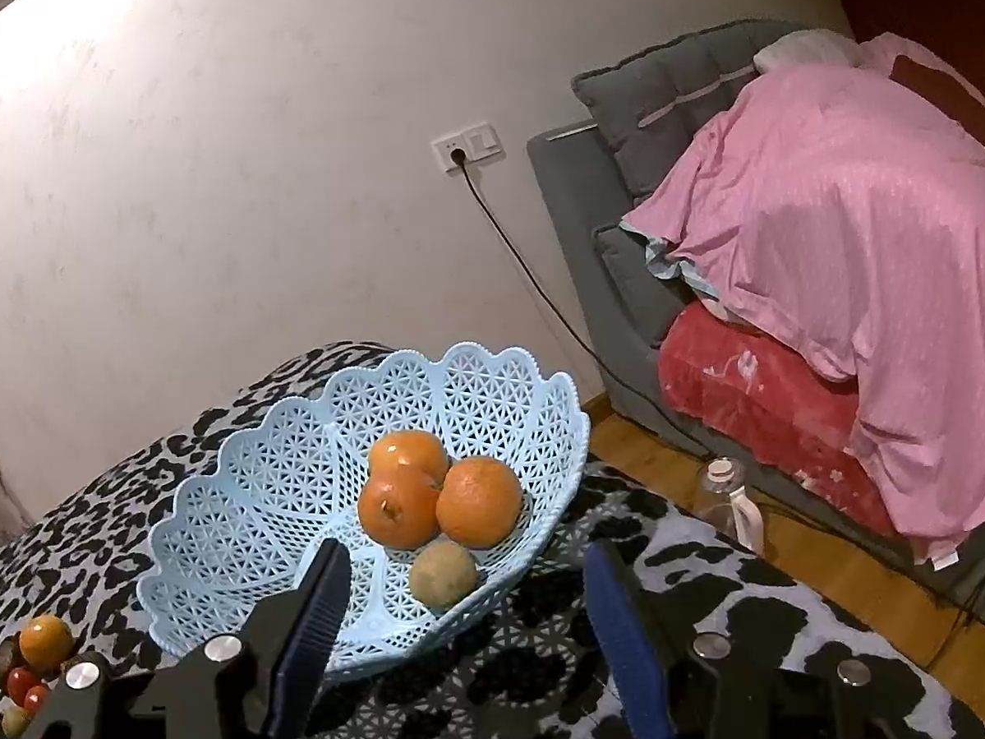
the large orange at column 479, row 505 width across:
33 mm
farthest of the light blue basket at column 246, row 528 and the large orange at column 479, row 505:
the light blue basket
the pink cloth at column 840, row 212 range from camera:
590 mm
